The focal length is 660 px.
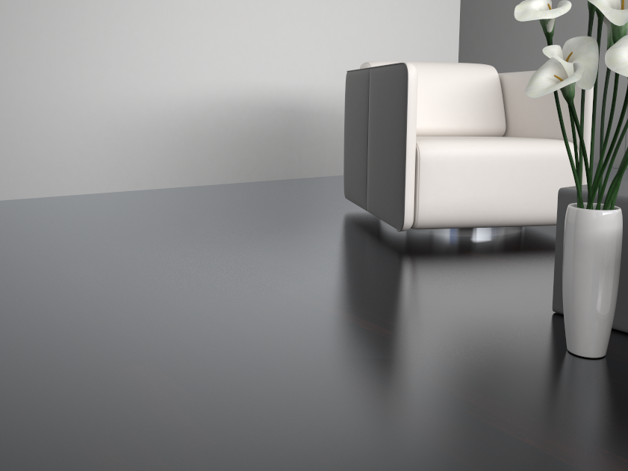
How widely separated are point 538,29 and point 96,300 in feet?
17.9

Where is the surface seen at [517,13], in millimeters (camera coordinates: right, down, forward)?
(373, -407, 1166)

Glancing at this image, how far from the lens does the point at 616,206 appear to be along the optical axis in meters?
1.36

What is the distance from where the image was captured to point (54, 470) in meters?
0.97

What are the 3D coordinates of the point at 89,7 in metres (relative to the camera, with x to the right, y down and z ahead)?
(-1.18, -1.19, 3.35)

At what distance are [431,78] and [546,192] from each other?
80 cm

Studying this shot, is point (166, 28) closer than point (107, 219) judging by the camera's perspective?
No

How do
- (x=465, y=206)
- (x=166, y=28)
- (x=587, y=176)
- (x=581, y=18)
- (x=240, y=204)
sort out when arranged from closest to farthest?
(x=587, y=176), (x=465, y=206), (x=240, y=204), (x=166, y=28), (x=581, y=18)

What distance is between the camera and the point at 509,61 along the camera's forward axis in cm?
630

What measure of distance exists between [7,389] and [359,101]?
1974 mm

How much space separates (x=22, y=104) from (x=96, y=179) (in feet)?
1.77

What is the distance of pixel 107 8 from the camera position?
3.41 metres

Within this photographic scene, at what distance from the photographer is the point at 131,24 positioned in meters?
3.49

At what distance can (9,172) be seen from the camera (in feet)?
10.8

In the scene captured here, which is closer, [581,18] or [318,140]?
[318,140]

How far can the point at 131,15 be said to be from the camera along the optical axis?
11.4 feet

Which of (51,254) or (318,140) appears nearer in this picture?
(51,254)

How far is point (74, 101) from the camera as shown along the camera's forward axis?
3.40 m

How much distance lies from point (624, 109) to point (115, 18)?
297 centimetres

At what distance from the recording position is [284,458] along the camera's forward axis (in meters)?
1.00

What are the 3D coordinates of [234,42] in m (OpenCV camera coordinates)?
(-0.48, -1.16, 3.88)

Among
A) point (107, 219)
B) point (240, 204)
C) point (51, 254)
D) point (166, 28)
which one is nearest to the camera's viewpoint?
point (51, 254)

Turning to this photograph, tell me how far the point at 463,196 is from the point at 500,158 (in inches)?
7.8
